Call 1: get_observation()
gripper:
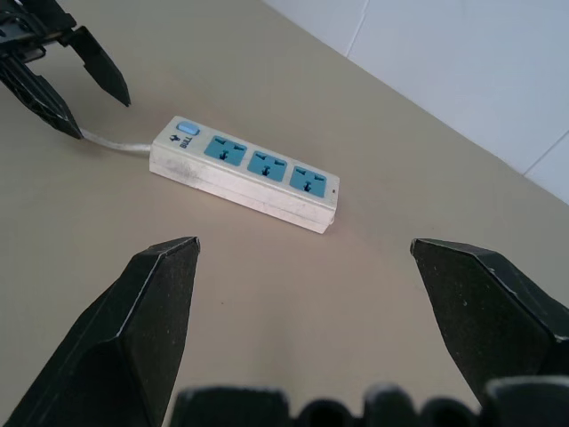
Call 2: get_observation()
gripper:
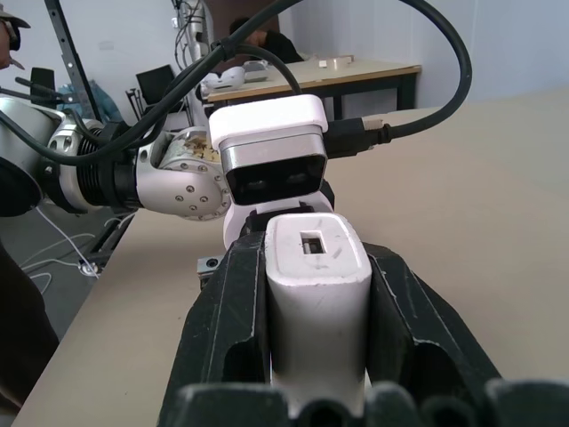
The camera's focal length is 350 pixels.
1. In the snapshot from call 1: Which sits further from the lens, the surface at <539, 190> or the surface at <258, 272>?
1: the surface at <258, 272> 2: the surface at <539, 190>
2
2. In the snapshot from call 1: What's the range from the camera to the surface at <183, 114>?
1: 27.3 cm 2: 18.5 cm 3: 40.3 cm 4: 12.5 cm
3
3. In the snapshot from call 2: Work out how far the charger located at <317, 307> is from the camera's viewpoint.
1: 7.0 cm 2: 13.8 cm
1
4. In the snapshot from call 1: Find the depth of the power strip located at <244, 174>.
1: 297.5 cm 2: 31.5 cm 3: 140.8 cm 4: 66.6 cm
2
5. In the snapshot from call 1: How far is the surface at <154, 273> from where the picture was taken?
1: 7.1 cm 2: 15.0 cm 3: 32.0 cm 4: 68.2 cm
1
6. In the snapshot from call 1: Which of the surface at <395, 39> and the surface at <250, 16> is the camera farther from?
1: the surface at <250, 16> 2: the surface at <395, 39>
1
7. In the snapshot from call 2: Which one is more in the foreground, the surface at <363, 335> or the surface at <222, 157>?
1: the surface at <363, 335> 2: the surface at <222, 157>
1
